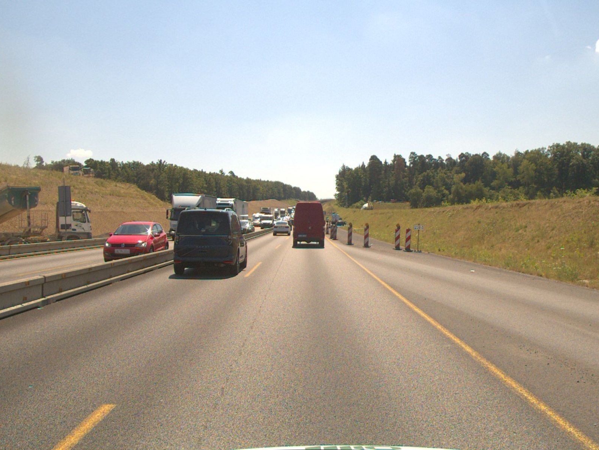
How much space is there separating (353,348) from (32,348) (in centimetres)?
385

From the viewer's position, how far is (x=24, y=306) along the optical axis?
1011cm

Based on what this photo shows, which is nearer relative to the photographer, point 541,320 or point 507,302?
point 541,320

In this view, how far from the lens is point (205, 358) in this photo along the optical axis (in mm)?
6824

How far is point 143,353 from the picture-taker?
7034 mm

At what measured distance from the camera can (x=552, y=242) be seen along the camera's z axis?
27.0m

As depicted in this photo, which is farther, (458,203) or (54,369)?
(458,203)

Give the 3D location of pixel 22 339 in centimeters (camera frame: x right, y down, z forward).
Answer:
(-360, 141, 800)

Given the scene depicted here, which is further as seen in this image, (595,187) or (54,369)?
(595,187)

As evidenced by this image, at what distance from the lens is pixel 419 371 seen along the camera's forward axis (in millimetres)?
6308

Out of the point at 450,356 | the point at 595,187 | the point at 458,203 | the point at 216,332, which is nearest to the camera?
the point at 450,356

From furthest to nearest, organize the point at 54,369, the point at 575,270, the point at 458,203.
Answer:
the point at 458,203 > the point at 575,270 > the point at 54,369

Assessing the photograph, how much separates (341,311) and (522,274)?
1022 centimetres

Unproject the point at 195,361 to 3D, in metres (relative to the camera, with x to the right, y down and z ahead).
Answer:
(-1.13, 1.42, 6.63)

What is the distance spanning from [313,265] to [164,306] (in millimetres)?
10596

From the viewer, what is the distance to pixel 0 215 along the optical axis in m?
44.7

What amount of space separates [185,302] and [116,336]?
333 centimetres

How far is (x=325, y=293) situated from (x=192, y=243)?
452 cm

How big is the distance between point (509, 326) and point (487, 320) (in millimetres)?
548

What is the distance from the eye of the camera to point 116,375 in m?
6.17

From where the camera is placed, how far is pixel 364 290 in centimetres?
1370

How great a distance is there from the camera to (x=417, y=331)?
8565 millimetres

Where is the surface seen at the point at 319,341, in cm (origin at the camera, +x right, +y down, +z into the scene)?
(25, 142, 777)
